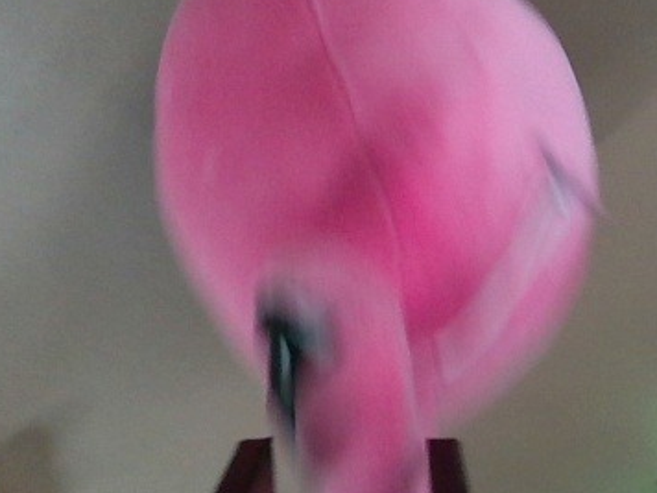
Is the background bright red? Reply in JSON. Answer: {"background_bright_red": false, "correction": "The background is a dull grey-beige."}
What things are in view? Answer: A rounded pink object with a seam and a dark patch, and two dark gripper tips at the bottom edge, against a plain grey-beige surface.
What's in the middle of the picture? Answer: A blurry, rounded pink object
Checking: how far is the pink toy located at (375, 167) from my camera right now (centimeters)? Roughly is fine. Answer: Somewhere near 20 centimetres.
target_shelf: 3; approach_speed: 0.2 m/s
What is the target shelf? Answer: Shelf 3
